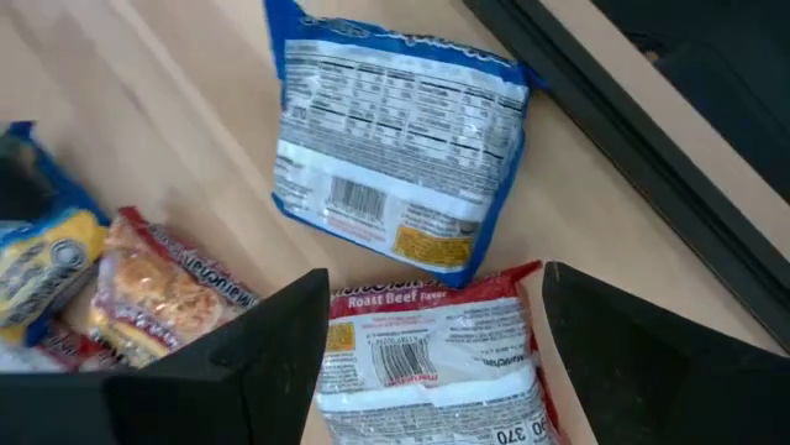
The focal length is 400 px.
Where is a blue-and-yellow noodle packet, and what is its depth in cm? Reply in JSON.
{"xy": [53, 220], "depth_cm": 27.5}
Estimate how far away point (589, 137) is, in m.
0.183
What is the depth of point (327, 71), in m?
0.195
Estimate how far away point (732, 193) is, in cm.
16.2
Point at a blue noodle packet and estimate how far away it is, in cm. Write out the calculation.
Position in the image: (401, 140)
Opposite edges: (282, 116), (512, 181)
Span in the image = √((512 − 282)² + (181 − 116)²) = 239 px
Real span ≈ 12.1 cm
Depth = focal length × real span ÷ span in the image = 400 × 12.1 ÷ 239 = 20.3 cm
